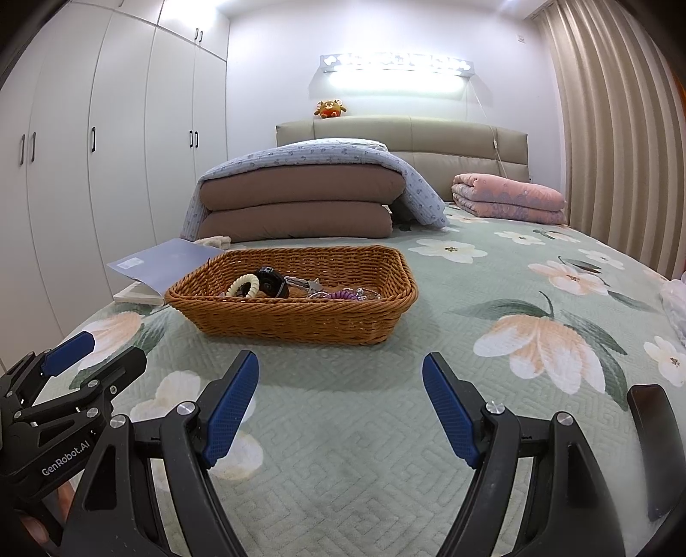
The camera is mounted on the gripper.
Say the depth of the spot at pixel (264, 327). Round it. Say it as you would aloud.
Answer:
Twenty-eight centimetres.
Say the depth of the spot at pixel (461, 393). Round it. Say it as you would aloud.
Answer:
Eight centimetres.
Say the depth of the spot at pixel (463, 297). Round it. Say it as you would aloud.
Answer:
Thirty-six centimetres.
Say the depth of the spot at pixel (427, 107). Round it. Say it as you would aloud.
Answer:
One hundred fifty-eight centimetres.
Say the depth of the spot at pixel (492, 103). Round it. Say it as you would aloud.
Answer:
One hundred forty-five centimetres.
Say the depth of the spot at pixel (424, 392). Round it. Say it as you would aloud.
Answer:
Twenty-one centimetres.
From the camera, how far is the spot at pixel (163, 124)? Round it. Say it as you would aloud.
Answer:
One hundred nine centimetres.
